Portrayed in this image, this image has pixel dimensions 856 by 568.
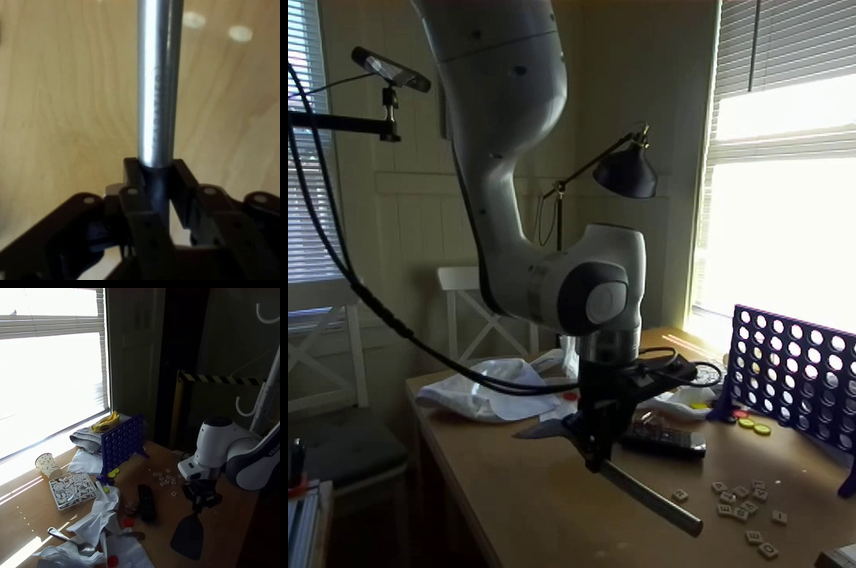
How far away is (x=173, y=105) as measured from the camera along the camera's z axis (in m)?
0.148

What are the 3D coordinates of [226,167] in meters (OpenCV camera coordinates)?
(0.066, 0.021, 0.247)

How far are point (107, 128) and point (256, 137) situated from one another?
112mm

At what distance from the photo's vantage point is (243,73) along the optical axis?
22.4 cm

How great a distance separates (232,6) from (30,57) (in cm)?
13.8

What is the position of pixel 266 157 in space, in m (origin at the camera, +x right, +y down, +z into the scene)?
(0.096, 0.014, 0.248)

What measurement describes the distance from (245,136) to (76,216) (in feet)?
0.559

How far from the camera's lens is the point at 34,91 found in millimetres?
207

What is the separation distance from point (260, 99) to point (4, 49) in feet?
0.600

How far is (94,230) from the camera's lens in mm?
115

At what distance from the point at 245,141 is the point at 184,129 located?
0.155 ft

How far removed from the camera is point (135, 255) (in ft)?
0.283

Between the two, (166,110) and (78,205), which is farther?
(166,110)

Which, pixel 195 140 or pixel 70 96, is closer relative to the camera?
pixel 70 96

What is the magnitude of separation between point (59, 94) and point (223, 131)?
0.405ft

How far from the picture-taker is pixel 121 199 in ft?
0.403

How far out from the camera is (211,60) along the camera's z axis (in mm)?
218

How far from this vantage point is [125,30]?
0.669 feet

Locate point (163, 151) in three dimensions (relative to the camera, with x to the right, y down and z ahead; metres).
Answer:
(0.011, 0.006, 0.153)

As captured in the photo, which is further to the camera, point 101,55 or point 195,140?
point 195,140

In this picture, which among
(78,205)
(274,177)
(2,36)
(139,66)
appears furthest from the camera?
(274,177)

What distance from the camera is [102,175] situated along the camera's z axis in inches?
9.33

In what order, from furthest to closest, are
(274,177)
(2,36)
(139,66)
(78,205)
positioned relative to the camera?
(274,177) > (2,36) > (139,66) > (78,205)
